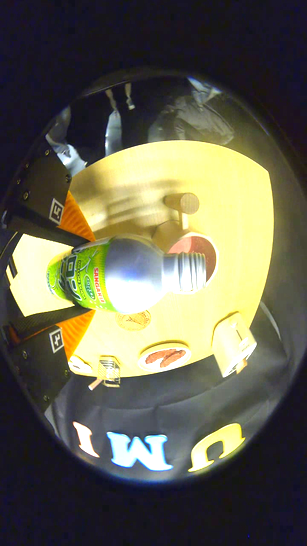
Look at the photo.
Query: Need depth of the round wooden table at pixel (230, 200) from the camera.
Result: 8.8 in
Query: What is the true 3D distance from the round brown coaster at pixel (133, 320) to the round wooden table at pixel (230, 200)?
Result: 15.5 in
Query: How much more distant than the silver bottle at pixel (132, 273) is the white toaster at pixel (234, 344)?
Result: 9.0 in
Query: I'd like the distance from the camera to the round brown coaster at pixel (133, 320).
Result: 13.3 in
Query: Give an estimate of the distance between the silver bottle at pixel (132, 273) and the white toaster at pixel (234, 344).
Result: 17.6 in
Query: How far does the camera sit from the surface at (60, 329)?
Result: 2.8 in
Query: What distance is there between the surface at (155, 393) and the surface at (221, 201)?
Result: 31.8 in
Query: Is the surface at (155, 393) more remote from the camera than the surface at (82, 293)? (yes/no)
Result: yes
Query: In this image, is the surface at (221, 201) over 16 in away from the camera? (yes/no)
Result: no
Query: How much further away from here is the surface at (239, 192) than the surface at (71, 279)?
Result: 4.5 in
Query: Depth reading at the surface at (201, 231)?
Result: 9.9 in
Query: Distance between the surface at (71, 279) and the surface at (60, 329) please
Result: 1.8 in
